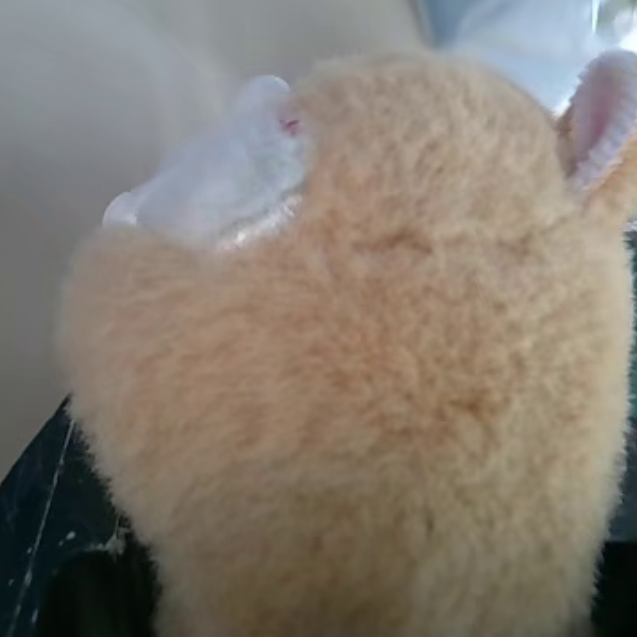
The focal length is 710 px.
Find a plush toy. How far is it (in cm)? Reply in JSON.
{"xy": [392, 440], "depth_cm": 5.7}
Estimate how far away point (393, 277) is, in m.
0.061
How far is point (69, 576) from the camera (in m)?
0.060
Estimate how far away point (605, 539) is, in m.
0.061
